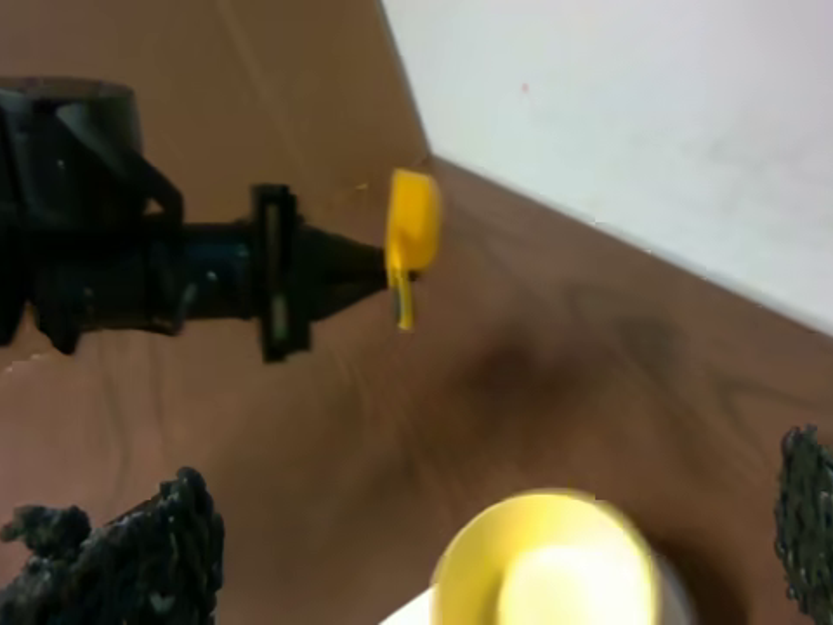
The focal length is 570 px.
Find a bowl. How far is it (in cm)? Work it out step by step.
Position in the image: (545, 556)
Opposite edges: (441, 557), (653, 557)
Apparent size = 653 - 441 = 212 px
Physical size ≈ 11.7 cm
Distance = focal length × physical size / apparent size = 570 × 11.7 / 212 = 31.5 cm
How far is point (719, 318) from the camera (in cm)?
52.7
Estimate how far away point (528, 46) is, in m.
0.629
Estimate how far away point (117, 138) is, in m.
0.259
